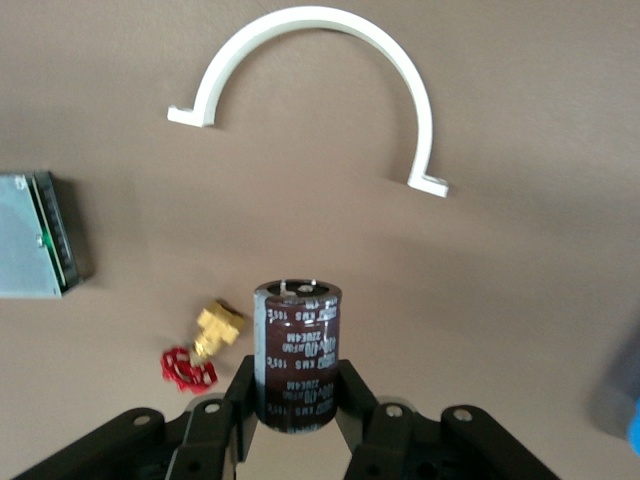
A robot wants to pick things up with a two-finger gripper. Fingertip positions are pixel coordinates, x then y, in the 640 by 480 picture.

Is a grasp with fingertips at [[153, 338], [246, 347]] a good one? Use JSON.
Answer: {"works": true}

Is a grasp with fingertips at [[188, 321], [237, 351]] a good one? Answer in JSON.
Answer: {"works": true}

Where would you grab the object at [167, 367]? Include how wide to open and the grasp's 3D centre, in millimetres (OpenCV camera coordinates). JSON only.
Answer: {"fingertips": [[192, 323], [230, 350]], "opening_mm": 41, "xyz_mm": [-99, 82, 343]}

